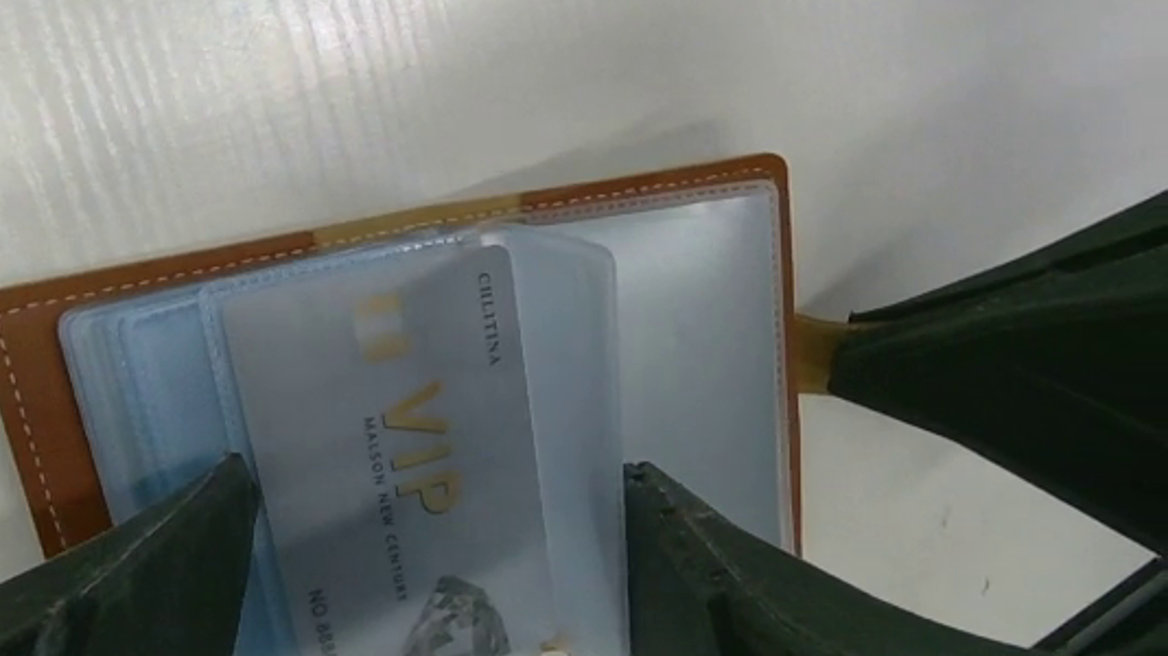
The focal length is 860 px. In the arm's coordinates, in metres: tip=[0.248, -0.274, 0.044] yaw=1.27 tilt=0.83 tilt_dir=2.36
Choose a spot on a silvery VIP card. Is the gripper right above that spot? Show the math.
Silvery VIP card: at (377, 370)
Going straight down, the gripper lands at: (402, 461)
Error right in the picture ≈ -0.004 m
Error up in the picture ≈ 0.017 m
Picture right, in the arm's axes = (cos(yaw), sin(yaw)) = (cos(1.27), sin(1.27)) = (0.296, 0.955)
Picture up, in the arm's axes = (-sin(yaw), cos(yaw)) = (-0.955, 0.296)
Move = error right * picture right + error up * picture up = -0.004 * (0.296, 0.955) + 0.017 * (-0.955, 0.296) = (-0.017, 0.001) m
Goal = tip + move = (0.248, -0.274) + (-0.017, 0.001) = (0.231, -0.273) m
Distance to move = sqrt((-0.017)^2 + 0.001^2) = 0.017 m
Lined up (within 0.02 m)? 0.017 < 0.02, so yes
